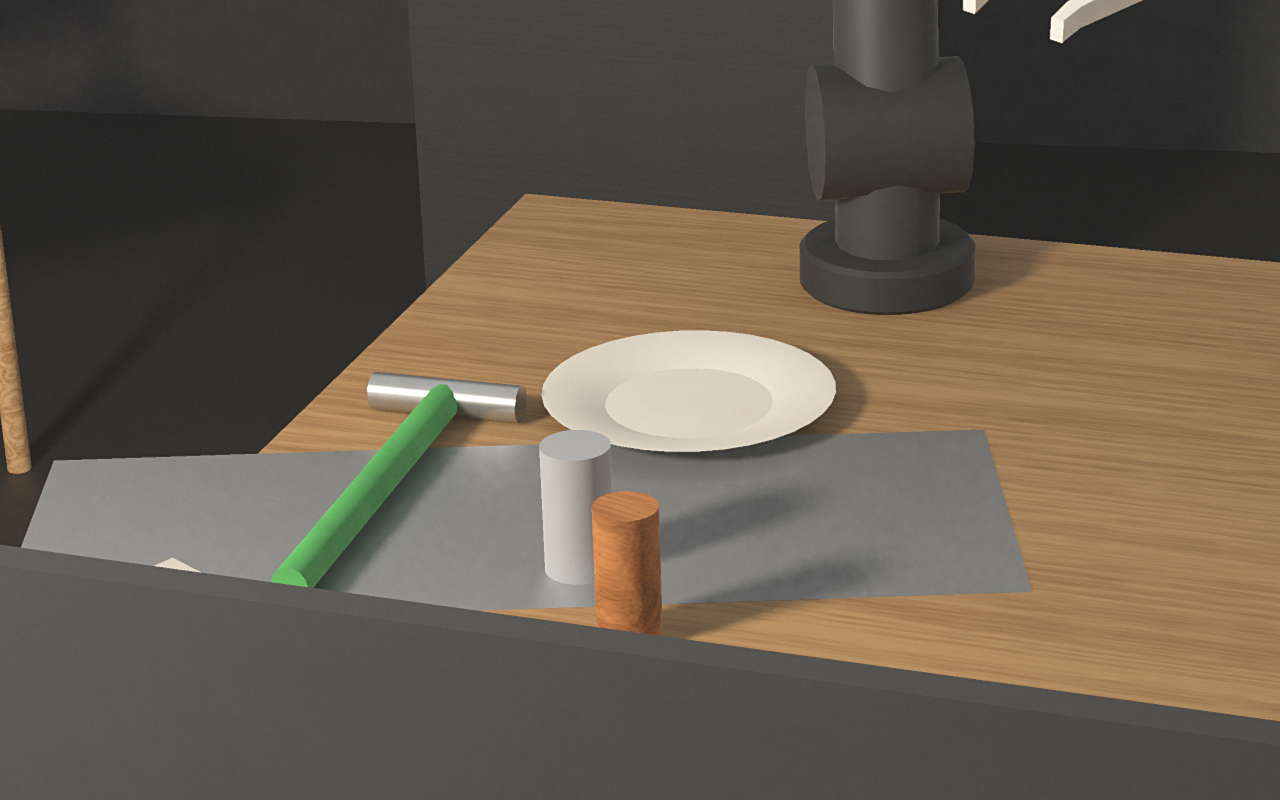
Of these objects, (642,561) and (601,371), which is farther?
(601,371)

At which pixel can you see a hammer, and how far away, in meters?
[396, 457], 1.952 meters

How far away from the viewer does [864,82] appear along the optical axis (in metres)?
2.172

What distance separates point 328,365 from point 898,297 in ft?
5.390

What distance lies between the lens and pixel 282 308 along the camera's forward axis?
3909 mm

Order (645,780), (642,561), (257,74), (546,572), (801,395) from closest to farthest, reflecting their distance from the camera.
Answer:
(645,780)
(642,561)
(546,572)
(801,395)
(257,74)

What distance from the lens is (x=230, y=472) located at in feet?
6.535

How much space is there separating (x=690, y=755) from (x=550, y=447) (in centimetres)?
49.3

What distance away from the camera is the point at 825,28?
11.192 feet

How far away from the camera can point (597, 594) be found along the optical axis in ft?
5.727

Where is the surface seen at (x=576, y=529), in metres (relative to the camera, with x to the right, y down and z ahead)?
(-0.039, 0.080, 1.813)

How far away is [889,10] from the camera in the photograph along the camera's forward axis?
2.154 m

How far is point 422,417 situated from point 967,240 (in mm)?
489

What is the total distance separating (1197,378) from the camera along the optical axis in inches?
82.19

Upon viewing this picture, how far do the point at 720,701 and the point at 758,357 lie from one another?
80.9 cm

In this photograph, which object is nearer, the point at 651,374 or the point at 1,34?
the point at 651,374

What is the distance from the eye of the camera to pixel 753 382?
2093mm

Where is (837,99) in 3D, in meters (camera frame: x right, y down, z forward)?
(0.146, -0.223, 2.165)
